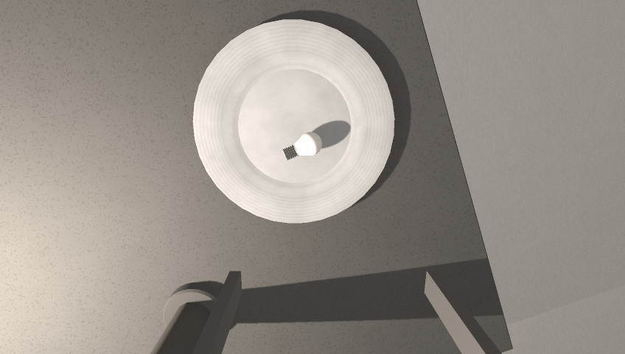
Question: What distance is the bulb at [304, 146] from the camera at in inches? Digits only.
Answer: 15.0

Question: Between the surface at [612, 170] and the surface at [60, 177], which is further from where the shot was taken?
Answer: surface at [612, 170]

Question: Which is the more faraway one, the surface at [592, 56] or the surface at [255, 98]?
Answer: surface at [592, 56]

Question: depth check: the surface at [19, 43] beyond the surface at [444, 84]?
Answer: No

